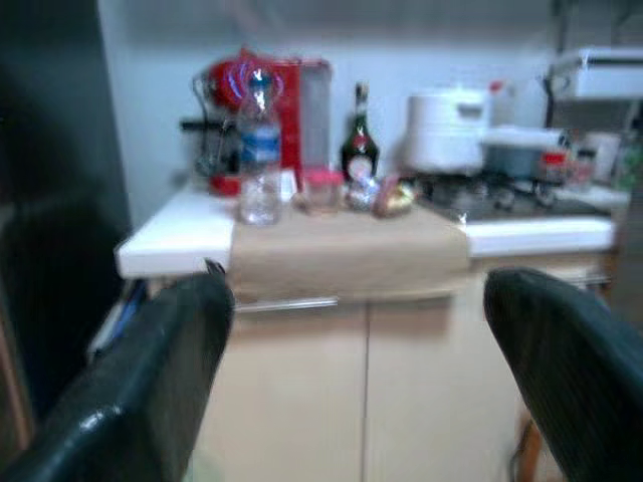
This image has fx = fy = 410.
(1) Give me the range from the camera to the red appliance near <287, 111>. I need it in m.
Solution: 0.832 metres.
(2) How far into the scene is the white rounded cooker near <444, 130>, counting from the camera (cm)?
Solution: 87.0 centimetres from the camera.
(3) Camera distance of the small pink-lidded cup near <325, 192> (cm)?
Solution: Somewhere near 68.2 centimetres.
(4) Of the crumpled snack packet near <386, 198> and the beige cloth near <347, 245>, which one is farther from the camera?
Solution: The crumpled snack packet, it's more distant.
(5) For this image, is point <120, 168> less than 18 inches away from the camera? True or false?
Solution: False.
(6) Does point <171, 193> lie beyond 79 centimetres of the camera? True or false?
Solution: True.
